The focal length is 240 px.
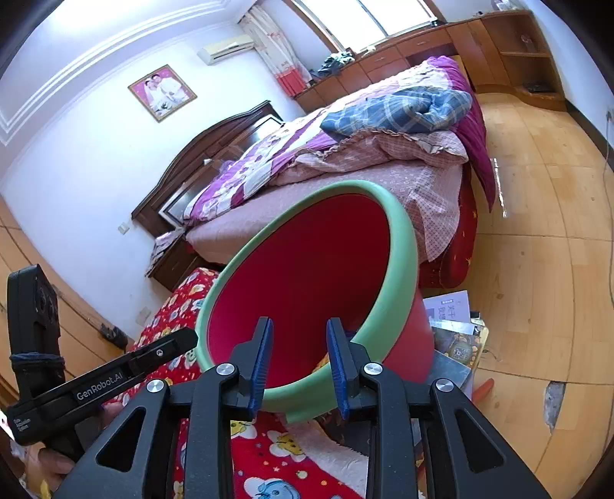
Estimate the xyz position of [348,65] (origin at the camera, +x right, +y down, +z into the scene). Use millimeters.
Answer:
(543, -2296, 2016)

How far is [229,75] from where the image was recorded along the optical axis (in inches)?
85.78

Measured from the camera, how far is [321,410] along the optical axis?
0.133 meters

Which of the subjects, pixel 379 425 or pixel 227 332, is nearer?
pixel 379 425

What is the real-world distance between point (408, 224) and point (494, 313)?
0.621 m

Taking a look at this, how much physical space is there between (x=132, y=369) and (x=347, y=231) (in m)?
0.261

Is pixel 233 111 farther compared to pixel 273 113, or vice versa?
pixel 273 113

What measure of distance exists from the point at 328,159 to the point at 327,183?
0.070 m

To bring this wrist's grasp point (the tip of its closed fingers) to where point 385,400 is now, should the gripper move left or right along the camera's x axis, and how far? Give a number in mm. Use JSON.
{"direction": "right", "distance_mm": 25}

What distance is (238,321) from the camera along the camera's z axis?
0.290 metres

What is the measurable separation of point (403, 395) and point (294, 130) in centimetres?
209.1

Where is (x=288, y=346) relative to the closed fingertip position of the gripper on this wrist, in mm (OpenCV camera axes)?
(-22, 90, 213)

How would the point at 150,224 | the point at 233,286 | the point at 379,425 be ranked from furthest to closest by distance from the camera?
1. the point at 150,224
2. the point at 233,286
3. the point at 379,425

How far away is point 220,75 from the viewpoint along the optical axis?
2.105m

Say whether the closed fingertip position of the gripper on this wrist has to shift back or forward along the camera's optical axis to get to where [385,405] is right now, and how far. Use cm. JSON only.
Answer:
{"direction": "back", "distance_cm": 7.0}

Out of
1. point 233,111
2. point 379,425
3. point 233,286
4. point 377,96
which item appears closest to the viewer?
point 379,425

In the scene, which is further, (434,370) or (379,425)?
(434,370)

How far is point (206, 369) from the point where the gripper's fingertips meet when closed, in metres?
0.119

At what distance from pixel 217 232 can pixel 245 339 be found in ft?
3.368

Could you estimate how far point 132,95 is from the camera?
151.5cm

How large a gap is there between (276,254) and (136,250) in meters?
2.071

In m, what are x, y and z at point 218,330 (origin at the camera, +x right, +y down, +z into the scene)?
(-0.097, 0.080, 0.257)

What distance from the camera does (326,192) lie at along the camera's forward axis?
0.877ft

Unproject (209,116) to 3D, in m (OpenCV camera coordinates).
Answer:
(-1.024, -1.604, 2.120)

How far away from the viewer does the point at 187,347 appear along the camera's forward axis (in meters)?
0.166

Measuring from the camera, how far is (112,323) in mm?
1617

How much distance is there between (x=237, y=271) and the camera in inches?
12.24
